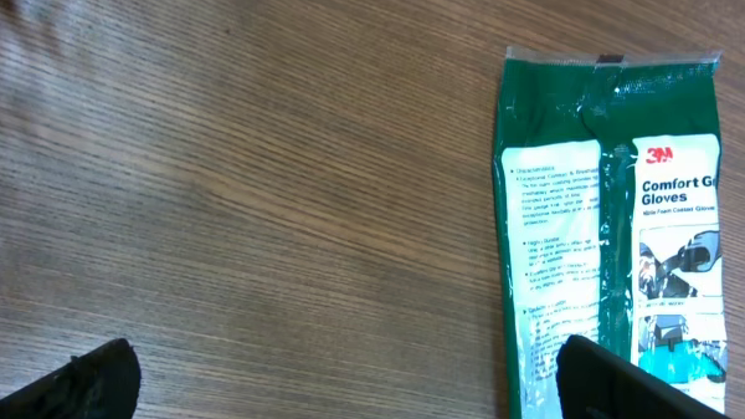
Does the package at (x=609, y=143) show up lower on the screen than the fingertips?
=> No.
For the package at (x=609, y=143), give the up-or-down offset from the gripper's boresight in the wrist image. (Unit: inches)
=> Up by 0.7 in.
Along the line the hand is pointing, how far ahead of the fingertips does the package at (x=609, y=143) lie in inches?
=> 5.0 in.
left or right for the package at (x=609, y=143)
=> Right.
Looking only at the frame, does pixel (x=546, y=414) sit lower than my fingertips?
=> Yes.
